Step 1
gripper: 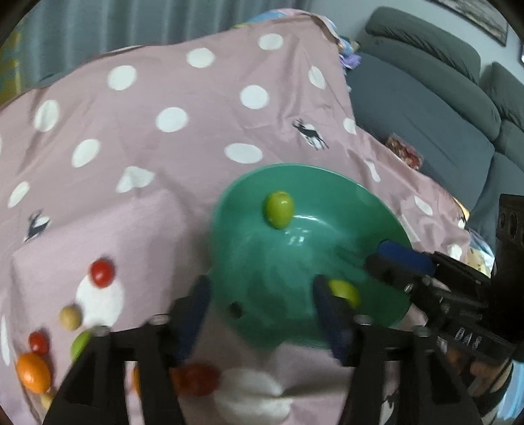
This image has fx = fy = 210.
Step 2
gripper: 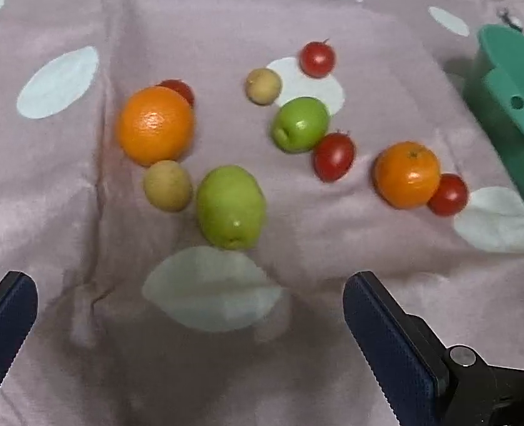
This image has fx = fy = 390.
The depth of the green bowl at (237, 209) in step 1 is 9 inches.
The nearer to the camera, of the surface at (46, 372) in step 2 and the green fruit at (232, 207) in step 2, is the surface at (46, 372) in step 2.
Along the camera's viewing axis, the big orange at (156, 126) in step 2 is 8 inches out.
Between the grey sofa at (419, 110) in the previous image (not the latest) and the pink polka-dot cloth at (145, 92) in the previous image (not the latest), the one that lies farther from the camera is the grey sofa.
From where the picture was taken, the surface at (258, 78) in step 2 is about 10 inches away.
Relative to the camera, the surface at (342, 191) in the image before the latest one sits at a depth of 10 inches.
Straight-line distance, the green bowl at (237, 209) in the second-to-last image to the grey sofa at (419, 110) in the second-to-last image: 28 inches.
